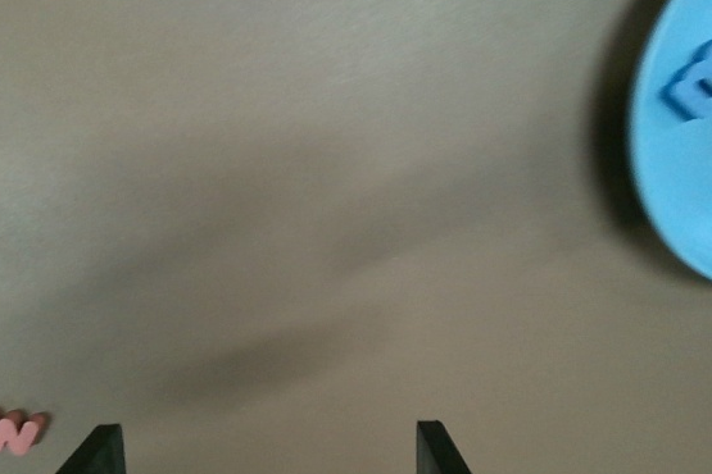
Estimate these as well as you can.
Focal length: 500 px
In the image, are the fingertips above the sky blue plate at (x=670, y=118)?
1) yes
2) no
2
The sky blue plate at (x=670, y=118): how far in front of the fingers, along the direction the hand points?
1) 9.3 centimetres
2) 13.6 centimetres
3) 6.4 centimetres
1
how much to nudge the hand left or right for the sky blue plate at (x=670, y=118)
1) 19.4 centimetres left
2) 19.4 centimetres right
2
